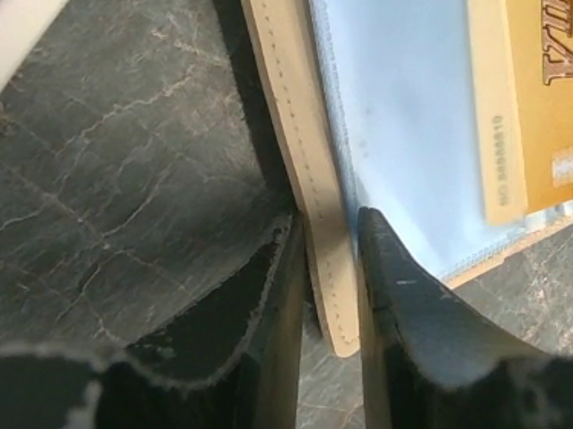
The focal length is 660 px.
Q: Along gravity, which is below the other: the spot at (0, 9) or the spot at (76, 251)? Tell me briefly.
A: Of the spot at (0, 9) and the spot at (76, 251), the spot at (76, 251) is lower.
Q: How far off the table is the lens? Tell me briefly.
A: The camera is 0.134 meters above the table.
